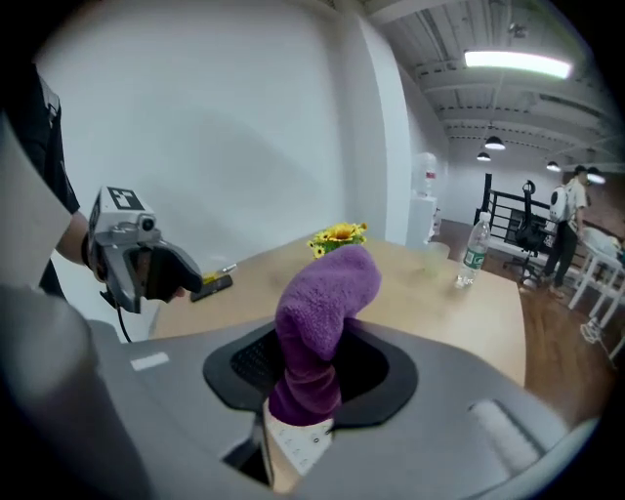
**Which is nearer to the camera, would you say: the purple cloth seen at 322,312 or the spot at pixel 240,300?**
the purple cloth seen at 322,312

**What is the depth value of the spot at pixel 280,321?**
3.0 in

**What is the distance between the camera and the spot at pixel 240,119?**
20.1 in

**So how far away from us is the spot at pixel 279,186 in this picture?**
28.7 in

